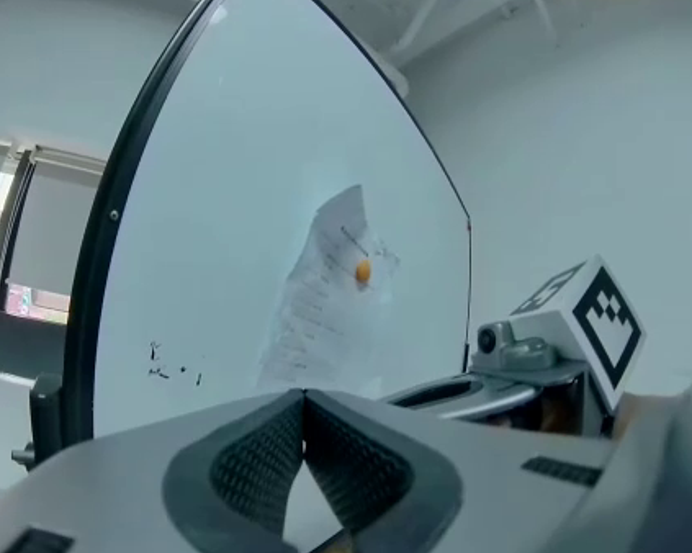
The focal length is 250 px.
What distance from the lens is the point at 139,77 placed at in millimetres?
825

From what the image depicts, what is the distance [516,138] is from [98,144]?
2314 millimetres

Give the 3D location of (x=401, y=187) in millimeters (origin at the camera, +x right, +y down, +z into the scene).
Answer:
(111, -172, 468)

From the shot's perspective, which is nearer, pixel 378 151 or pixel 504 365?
pixel 504 365

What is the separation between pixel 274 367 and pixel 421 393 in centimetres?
13.1

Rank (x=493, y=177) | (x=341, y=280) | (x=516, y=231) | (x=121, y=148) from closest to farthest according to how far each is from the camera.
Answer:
(x=121, y=148)
(x=341, y=280)
(x=516, y=231)
(x=493, y=177)

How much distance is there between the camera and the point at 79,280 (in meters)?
0.096

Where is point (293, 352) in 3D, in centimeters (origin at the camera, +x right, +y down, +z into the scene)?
(-5.1, 7.8, 24.0)

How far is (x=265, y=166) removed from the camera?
0.213m

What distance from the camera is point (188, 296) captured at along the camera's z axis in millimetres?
157

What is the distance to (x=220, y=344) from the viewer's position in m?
0.177

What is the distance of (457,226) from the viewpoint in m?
0.870

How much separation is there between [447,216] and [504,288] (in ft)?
2.424

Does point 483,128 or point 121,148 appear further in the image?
point 483,128

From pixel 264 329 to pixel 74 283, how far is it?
0.499ft

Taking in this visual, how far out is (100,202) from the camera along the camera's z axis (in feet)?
0.340

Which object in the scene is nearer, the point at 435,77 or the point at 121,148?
the point at 121,148

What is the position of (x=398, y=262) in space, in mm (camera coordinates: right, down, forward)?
(88, -23, 417)

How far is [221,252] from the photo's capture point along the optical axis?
179mm

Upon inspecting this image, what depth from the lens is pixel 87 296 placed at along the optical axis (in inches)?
3.93

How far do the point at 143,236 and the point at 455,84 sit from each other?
2.289 m

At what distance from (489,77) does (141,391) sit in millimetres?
2324

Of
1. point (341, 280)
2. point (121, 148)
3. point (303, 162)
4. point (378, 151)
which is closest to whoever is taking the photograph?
point (121, 148)
